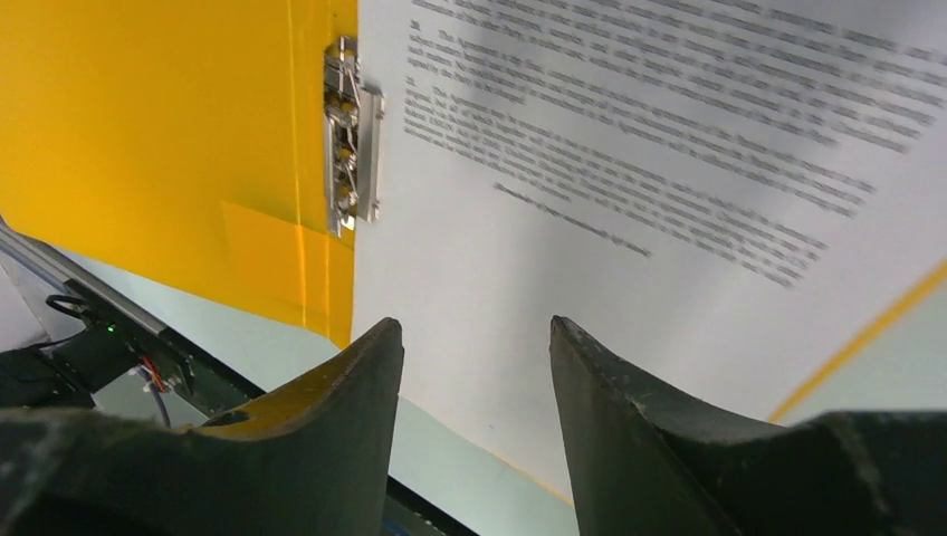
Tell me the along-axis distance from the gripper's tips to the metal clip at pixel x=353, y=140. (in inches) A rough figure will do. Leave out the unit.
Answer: 4
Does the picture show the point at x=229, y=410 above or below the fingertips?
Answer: below
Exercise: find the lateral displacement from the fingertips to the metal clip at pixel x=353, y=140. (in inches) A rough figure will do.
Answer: left 2
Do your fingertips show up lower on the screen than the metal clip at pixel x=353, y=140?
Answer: yes
